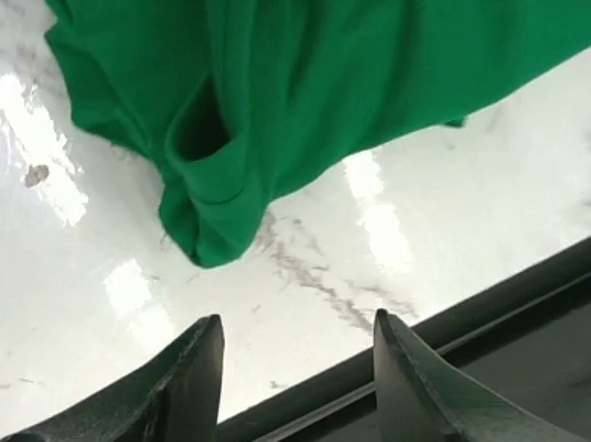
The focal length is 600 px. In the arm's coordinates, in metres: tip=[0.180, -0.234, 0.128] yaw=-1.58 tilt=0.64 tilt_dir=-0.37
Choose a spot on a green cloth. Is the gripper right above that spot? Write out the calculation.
Green cloth: pixel (412, 11)
Going straight down, the gripper lands at: (246, 252)
Error right in the image ≈ 0.061 m
Error up in the image ≈ 0.083 m
Image right, in the arm's axes = (cos(yaw), sin(yaw)) = (cos(-1.58), sin(-1.58)) = (-0.009, -1.000)
Image up, in the arm's axes = (-sin(yaw), cos(yaw)) = (1.000, -0.009)
Move = error right × image right + error up × image up = 0.061 × (-0.009, -1.000) + 0.083 × (1.000, -0.009) = (0.082, -0.062) m
New position = tip + move = (0.180, -0.234) + (0.082, -0.062) = (0.262, -0.296) m
Length of the move = √(0.082² + (-0.062)²) = 0.103 m
Lined up (within 0.02 m)? 0.103 ≥ 0.02, so no
